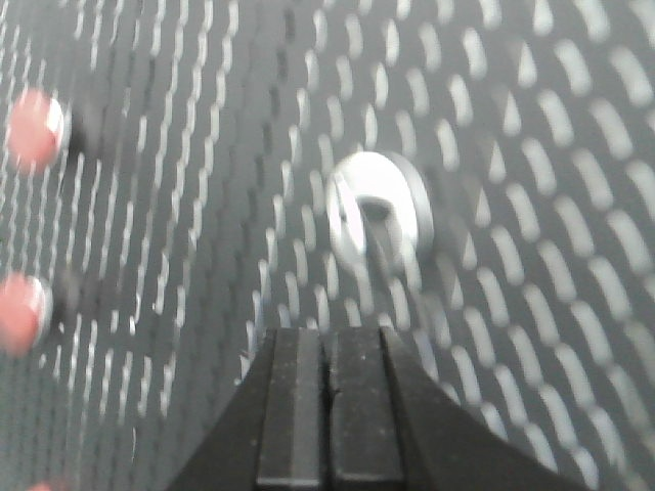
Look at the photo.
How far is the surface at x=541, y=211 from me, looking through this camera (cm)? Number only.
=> 18.5
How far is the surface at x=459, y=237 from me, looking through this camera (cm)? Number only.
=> 20.1
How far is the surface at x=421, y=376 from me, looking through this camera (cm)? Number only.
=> 8.8
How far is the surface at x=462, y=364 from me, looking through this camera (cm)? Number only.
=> 20.7
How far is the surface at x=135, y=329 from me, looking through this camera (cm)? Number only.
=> 30.7
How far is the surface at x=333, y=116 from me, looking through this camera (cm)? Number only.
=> 22.4
